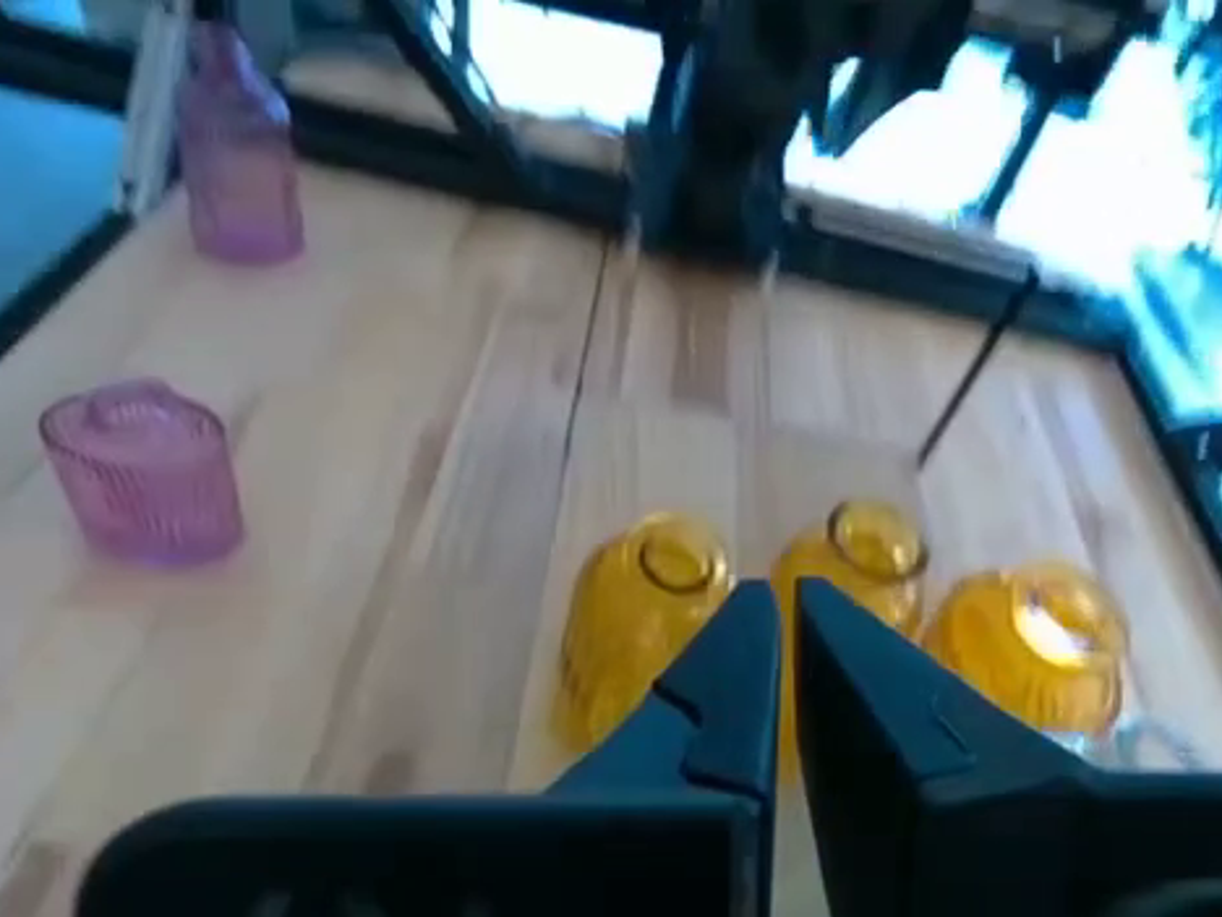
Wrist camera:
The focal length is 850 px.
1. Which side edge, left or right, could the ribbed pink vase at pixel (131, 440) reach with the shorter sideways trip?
left
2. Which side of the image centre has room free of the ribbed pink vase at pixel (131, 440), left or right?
right
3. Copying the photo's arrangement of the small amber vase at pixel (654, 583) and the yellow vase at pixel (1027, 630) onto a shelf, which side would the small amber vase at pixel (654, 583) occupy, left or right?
left
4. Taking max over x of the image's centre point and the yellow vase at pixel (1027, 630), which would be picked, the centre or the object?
the object
